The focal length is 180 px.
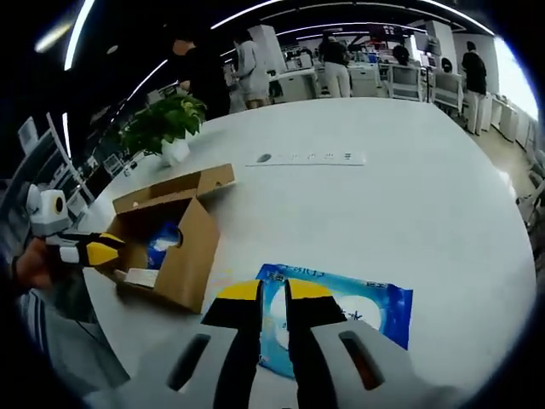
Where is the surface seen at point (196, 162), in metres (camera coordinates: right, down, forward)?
(-0.281, -0.142, 0.605)

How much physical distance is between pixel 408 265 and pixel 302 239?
16.0cm

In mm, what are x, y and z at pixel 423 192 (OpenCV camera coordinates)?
(273, -16, 241)

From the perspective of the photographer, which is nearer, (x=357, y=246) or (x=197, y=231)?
(x=357, y=246)

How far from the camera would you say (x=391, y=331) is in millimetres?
104

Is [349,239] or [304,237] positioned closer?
[349,239]

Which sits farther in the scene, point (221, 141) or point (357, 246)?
point (221, 141)

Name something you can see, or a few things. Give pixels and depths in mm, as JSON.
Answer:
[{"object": "paper strip", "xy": [308, 158], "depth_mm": 411}, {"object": "white table", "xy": [409, 196], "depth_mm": 248}]

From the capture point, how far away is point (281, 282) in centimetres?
18.2

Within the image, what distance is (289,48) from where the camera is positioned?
13.981ft

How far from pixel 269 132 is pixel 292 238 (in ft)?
1.46

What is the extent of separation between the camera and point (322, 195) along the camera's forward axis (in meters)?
0.31

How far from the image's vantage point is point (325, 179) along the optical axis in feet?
1.11

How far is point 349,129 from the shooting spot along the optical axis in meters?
0.47

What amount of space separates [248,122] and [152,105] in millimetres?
440

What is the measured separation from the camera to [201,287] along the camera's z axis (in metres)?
0.23

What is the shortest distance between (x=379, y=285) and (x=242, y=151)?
0.51 meters

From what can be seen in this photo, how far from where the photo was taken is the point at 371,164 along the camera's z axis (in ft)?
1.09
